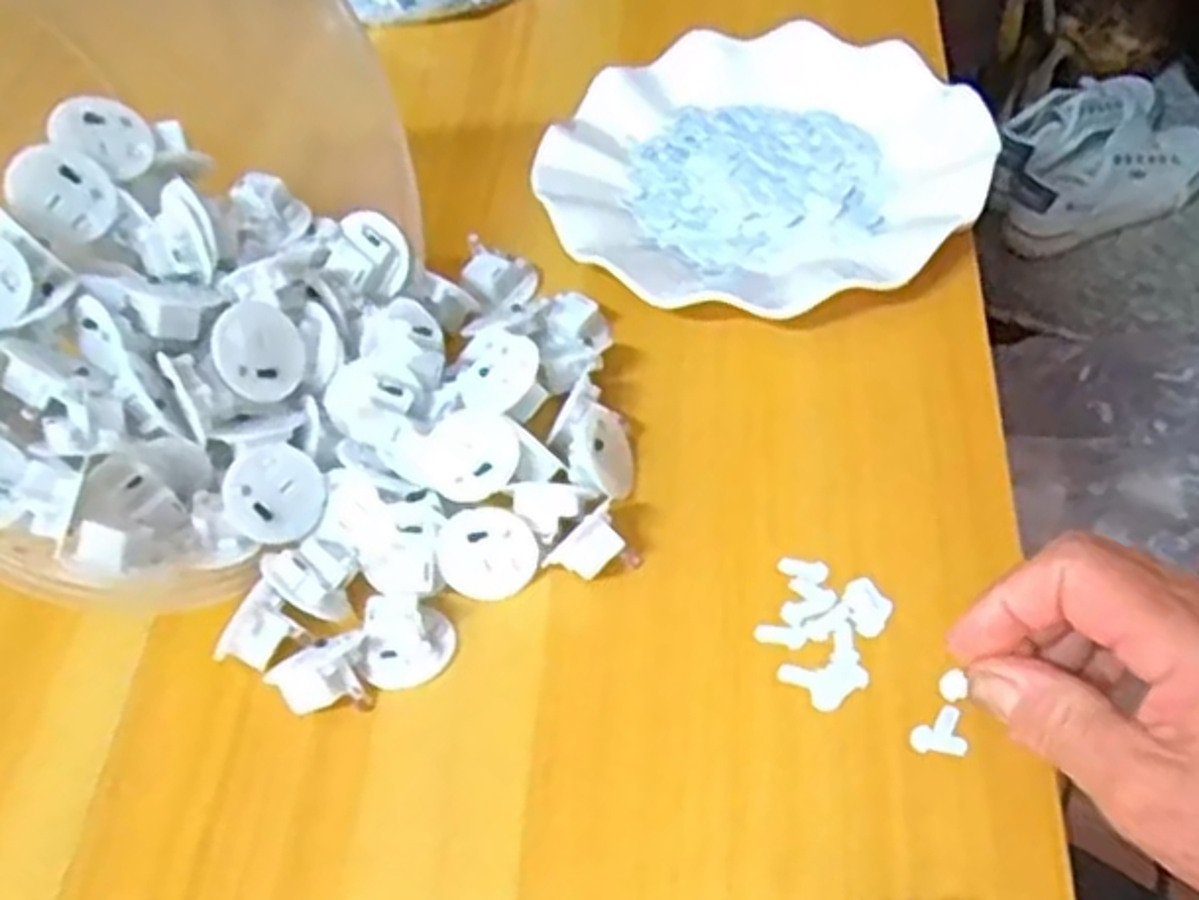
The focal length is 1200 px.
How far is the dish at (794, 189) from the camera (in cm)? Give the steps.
Edge pixels: (537, 146), (988, 195)
Real span ≈ 19.3 cm
Apparent span = sqrt((988 - 537)^2 + (195 - 146)^2) = 454 px
Distance from the camera = focal length * real span / apparent span = 1200 * 19.3 / 454 = 51.0 cm
